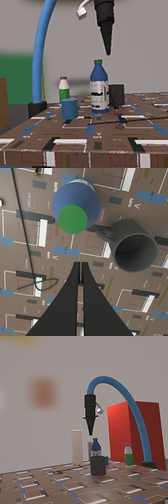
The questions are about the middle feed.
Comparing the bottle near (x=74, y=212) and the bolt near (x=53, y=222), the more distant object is the bolt.
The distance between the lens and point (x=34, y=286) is 435mm.
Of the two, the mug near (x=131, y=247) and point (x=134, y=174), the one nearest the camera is point (x=134, y=174).
